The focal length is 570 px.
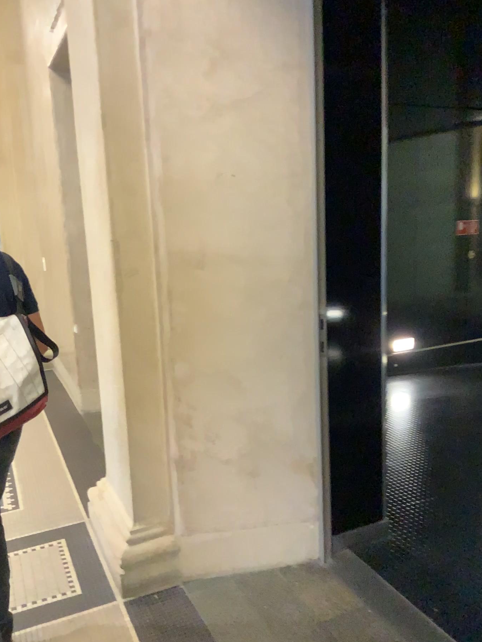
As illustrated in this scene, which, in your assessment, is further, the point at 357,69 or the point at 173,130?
the point at 357,69

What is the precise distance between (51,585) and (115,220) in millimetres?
1616

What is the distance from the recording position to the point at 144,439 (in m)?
2.42

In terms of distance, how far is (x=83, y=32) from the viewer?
2173 mm

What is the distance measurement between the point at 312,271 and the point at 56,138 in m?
2.94

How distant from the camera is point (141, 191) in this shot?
226cm

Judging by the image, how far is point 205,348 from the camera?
2350 mm

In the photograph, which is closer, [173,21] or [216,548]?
[173,21]

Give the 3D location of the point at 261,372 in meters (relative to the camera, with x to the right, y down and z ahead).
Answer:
(0.09, 0.22, 2.40)

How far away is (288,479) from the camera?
2.50 metres

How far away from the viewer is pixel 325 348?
96.3 inches

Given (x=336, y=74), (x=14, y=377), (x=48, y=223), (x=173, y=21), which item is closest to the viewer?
(x=14, y=377)

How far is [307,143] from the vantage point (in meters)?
2.26

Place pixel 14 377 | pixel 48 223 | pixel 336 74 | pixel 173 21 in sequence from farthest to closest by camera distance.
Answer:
pixel 48 223
pixel 336 74
pixel 173 21
pixel 14 377

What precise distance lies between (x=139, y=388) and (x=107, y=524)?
81cm

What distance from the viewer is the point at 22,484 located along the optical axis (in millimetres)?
3299

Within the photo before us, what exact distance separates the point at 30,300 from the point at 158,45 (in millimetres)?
1083

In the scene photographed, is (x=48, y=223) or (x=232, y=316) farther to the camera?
(x=48, y=223)

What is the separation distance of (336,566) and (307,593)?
23 centimetres

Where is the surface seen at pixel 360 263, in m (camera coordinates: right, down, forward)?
(0.52, -0.25, 2.45)

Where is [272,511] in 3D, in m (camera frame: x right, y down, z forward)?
(0.14, 0.84, 2.52)

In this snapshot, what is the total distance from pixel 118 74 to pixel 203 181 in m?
0.51

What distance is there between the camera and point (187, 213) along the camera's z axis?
224cm
